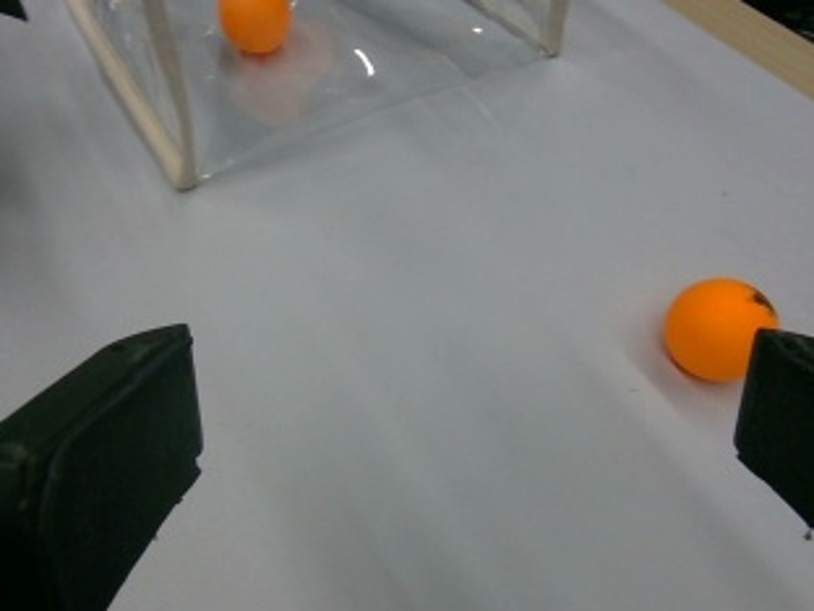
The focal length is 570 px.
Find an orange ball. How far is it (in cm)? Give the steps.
Position in the image: (721, 309)
Edge pixels: (687, 369), (744, 285)
Apparent size = sqrt((744 - 687)^2 + (369 - 285)^2) = 102 px
True size: about 3.7 cm
Depth = focal length * true size / apparent size = 570 * 3.7 / 102 = 20.7 cm
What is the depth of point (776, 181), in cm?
29.4
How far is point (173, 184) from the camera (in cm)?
26.8
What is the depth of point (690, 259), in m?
0.262
